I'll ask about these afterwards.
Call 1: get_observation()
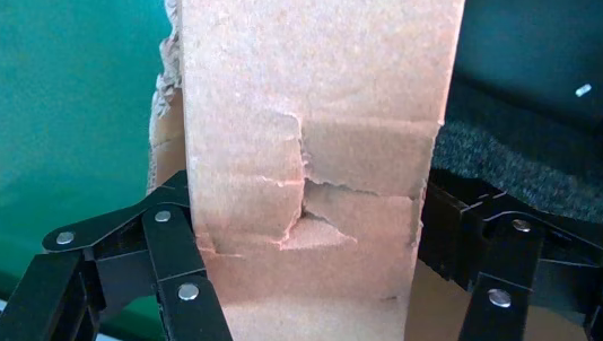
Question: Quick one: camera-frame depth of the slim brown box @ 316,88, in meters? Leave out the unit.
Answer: 0.106

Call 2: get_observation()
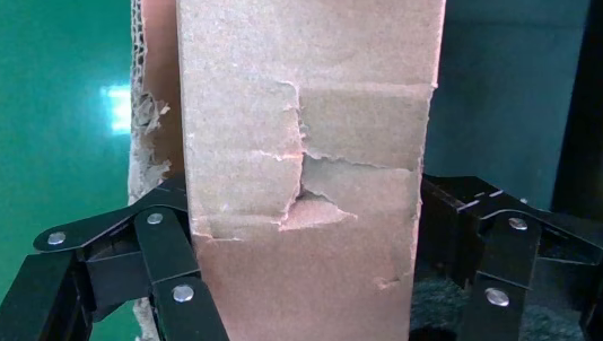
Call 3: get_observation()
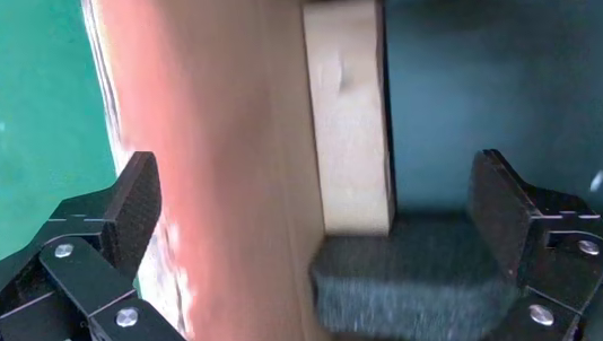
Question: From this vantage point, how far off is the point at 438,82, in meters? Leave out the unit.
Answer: 0.394

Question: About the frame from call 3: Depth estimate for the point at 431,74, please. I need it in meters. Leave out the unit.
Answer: 0.393

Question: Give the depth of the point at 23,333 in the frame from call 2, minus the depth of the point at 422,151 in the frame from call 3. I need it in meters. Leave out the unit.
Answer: -0.329

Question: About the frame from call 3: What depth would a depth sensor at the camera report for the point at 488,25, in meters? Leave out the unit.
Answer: 0.369

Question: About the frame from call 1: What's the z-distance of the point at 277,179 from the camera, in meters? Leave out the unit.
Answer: 0.116

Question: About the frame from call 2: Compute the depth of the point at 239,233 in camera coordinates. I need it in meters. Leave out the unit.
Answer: 0.121

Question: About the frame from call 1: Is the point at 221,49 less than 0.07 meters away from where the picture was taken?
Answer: No.

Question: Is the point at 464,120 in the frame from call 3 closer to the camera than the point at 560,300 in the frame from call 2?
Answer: No.

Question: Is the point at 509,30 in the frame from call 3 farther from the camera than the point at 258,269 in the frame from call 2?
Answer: Yes.

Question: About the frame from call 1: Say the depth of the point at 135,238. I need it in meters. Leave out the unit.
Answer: 0.122

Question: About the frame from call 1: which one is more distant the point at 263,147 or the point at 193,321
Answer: point at 263,147

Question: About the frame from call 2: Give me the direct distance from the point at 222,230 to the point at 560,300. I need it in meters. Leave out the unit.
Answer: 0.081

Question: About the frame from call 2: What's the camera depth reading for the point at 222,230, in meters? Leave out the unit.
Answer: 0.121

